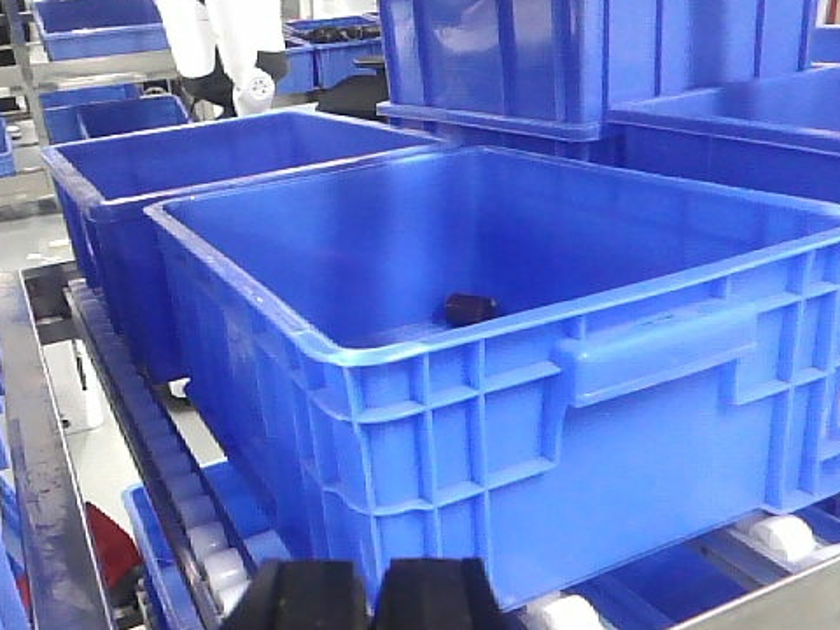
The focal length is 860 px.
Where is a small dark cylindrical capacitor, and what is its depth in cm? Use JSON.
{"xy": [473, 307], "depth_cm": 77.2}
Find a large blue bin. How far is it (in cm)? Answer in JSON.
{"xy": [429, 443], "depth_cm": 36.3}
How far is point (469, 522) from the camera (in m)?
0.400
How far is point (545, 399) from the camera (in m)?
0.391
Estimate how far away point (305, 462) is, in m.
0.416
